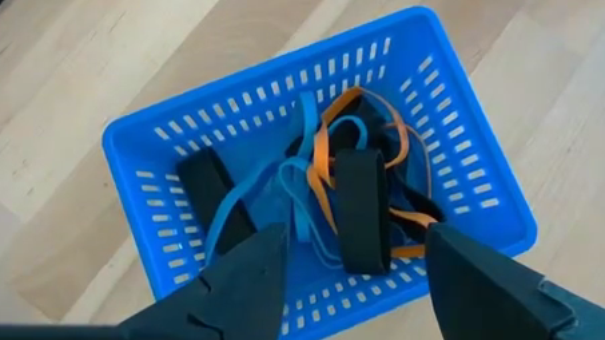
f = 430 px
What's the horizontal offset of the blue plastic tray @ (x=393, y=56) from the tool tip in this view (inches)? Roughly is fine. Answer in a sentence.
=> To line the gripper up with the blue plastic tray @ (x=393, y=56), it needs to move 1 inch to the right.
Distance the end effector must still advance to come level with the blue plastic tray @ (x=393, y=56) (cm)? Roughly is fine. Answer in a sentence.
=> For the fingertips to be even with the blue plastic tray @ (x=393, y=56), the arm must advance 12 centimetres.
